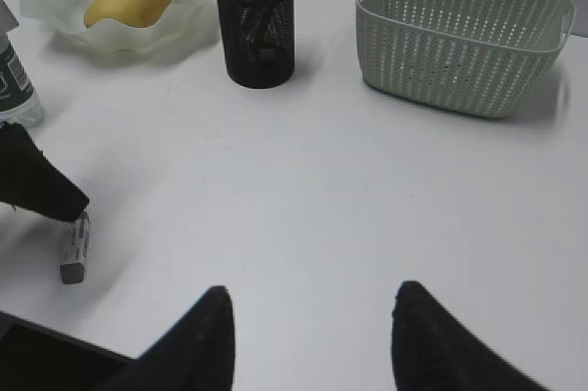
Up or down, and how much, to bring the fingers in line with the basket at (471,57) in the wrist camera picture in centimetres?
up by 2.3 cm
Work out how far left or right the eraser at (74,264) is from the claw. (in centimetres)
left by 17.9 cm
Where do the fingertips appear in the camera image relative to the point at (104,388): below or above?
above
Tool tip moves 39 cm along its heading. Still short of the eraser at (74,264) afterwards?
no
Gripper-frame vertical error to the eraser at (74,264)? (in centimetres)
down by 11.1 cm
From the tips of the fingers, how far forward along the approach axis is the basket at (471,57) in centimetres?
approx. 36.8 cm
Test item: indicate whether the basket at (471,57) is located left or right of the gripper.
right
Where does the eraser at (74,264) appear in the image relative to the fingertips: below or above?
above
